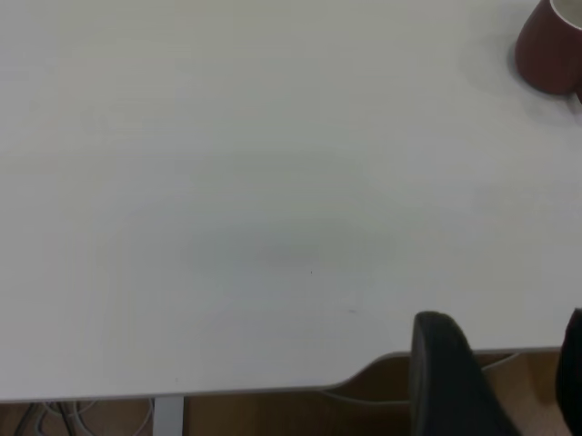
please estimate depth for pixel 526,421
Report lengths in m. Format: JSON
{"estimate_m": 1.246}

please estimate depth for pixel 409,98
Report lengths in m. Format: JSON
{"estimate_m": 0.580}

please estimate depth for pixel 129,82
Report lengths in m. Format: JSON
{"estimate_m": 0.576}

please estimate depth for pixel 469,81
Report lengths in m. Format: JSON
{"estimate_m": 0.591}

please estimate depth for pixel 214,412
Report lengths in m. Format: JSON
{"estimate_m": 1.231}

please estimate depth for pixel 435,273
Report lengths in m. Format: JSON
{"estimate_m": 0.502}

